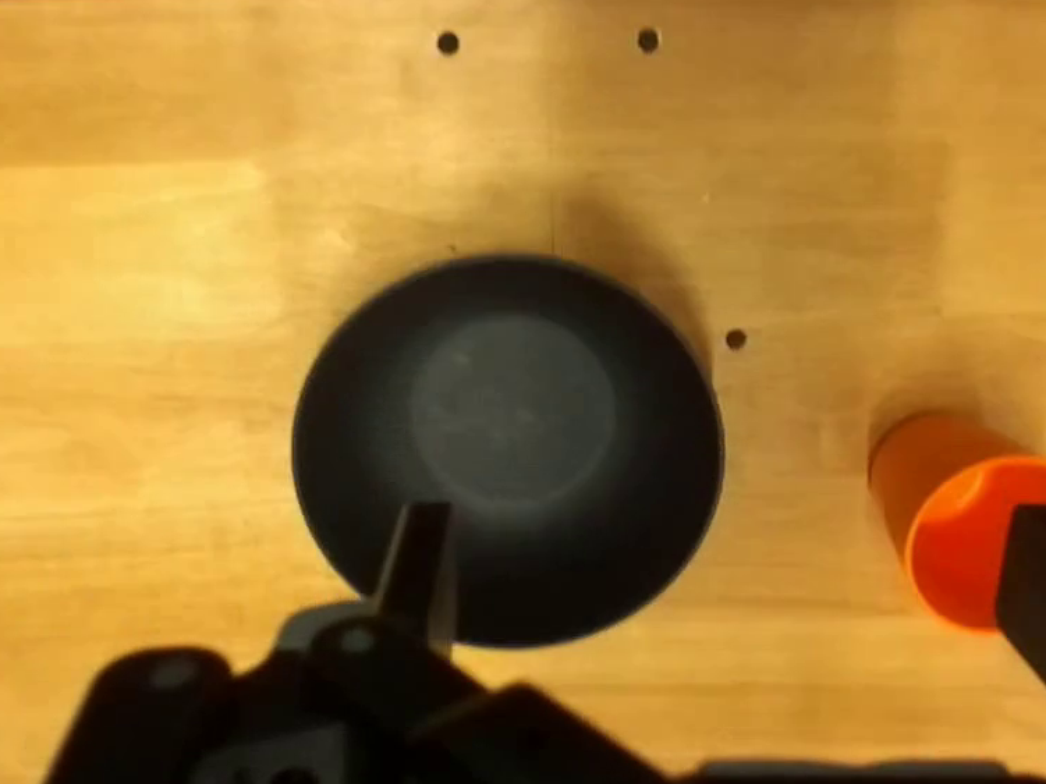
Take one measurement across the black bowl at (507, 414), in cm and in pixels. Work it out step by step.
Physical size: about 17.3 cm
Edges: (319, 355), (699, 542)
Size in pixels = sqrt((699 - 319)^2 + (542 - 355)^2) = 424 px
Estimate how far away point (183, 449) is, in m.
0.483
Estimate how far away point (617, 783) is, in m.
0.085
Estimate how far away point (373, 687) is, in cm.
10.6
